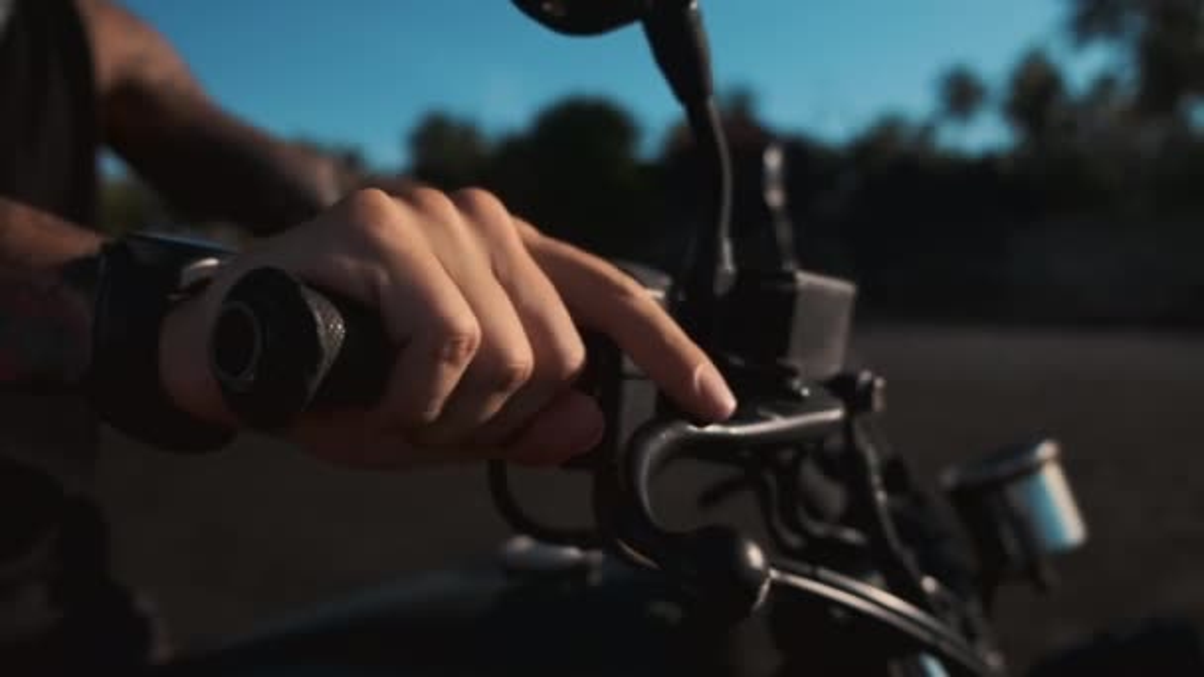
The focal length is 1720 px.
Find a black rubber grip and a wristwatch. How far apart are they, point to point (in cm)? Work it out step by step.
Black rubber grip: pixel (296, 351), depth ≈ 50.9 cm
Wristwatch: pixel (137, 331), depth ≈ 58.1 cm
Offset in the image plane ≈ 6.6 cm
Depth offset = 58.1 - 50.9 = 7.2 cm
Straight-line distance = sqrt(offset in the image plane^2 + depth offset^2) = sqrt(6.6^2 + 7.2^2) = 9.8 cm
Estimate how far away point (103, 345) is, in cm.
58.1
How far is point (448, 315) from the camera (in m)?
0.538
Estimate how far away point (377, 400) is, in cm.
54.3
